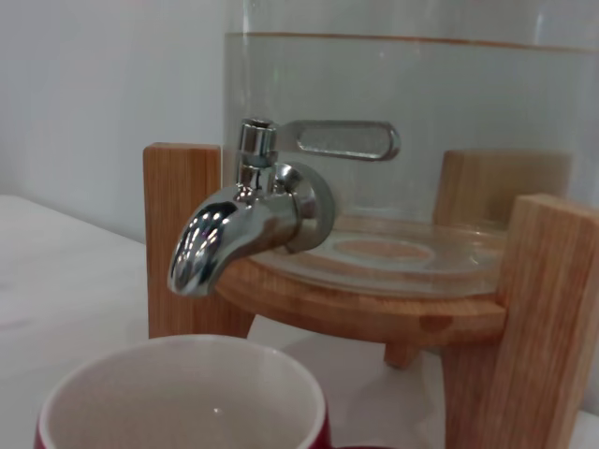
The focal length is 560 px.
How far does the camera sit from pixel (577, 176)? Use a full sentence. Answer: Pixel (577, 176) sits 30.7 centimeters from the camera.
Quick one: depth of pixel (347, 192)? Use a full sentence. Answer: Pixel (347, 192) sits 20.5 centimeters from the camera.
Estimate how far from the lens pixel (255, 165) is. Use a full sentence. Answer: The estimated depth of pixel (255, 165) from the camera is 18.3 centimeters.
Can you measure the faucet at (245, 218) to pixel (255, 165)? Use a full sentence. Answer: A straight line from the faucet at (245, 218) to pixel (255, 165) would be 1.8 centimeters long.
